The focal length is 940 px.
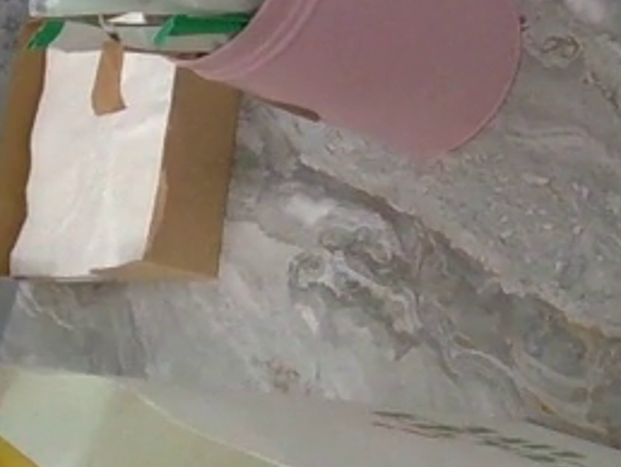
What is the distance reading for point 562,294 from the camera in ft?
1.40

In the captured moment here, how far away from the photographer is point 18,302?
0.77 metres

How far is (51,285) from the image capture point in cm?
73.6

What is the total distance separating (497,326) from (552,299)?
0.03 m

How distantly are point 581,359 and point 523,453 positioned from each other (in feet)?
0.47

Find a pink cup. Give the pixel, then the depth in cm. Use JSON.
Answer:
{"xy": [386, 51], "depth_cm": 41.0}

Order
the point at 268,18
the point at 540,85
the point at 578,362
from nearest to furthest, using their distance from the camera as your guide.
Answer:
the point at 268,18 < the point at 578,362 < the point at 540,85

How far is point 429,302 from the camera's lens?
47.8 cm

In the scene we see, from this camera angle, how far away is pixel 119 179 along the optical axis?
2.095ft

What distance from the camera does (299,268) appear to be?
54.8 centimetres

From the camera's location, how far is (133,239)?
1.950ft

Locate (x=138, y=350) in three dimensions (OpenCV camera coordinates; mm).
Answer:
(-115, 78, 641)

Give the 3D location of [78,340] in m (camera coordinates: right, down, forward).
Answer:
(-0.169, 0.077, 0.695)

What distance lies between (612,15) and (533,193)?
0.302 ft

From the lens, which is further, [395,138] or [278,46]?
[395,138]

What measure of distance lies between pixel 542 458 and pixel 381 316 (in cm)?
21.4

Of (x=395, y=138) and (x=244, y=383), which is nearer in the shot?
(x=395, y=138)

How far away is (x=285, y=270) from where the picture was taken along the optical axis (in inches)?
21.86
